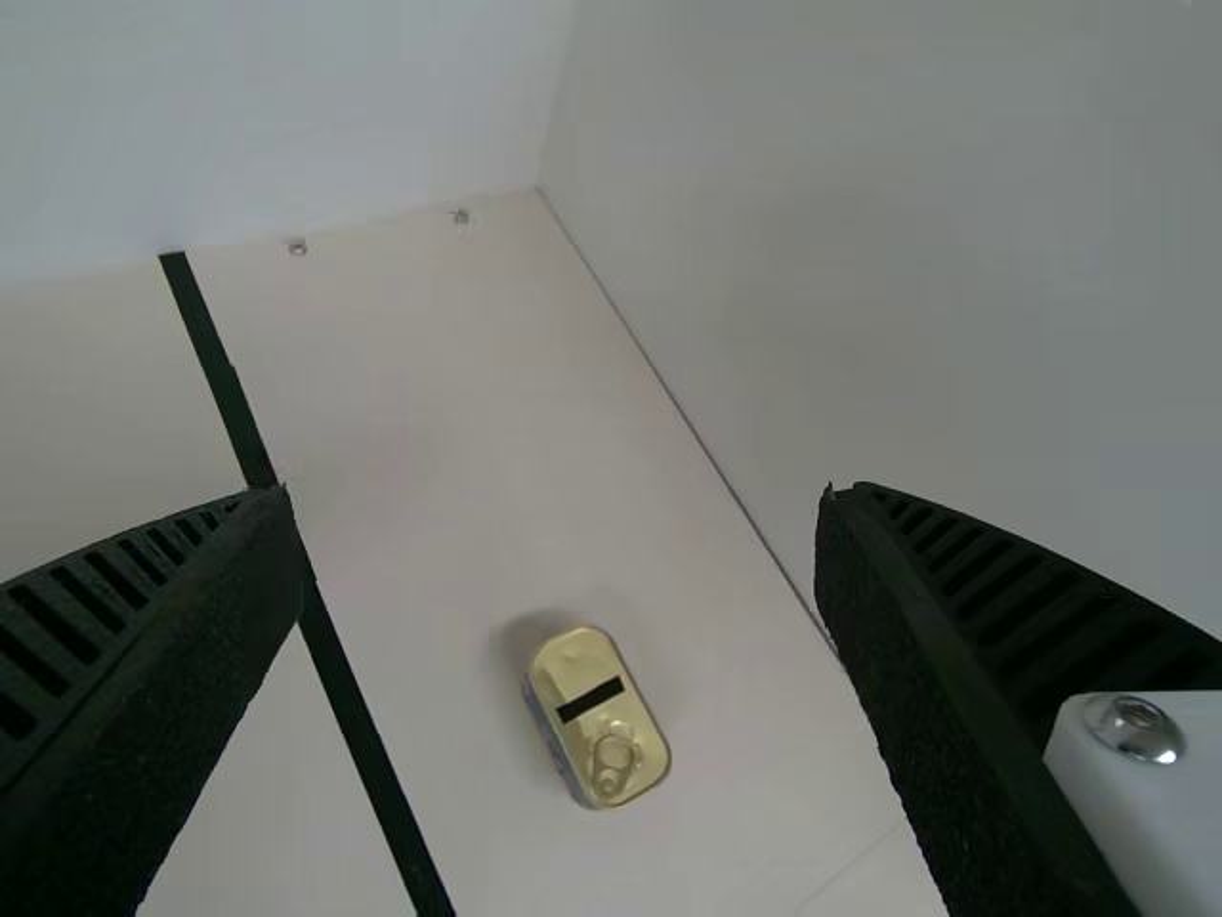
The length of the tin @ column 596, row 717 is what? Measure in millimetres. Digits only.
Answer:
101
Can you estimate how wide the tin @ column 596, row 717 actually is? Measure in millimetres. Digits only.
Answer:
61
Say the depth of the tin @ column 596, row 717. Measure in millimetres. Digits only.
Answer:
434
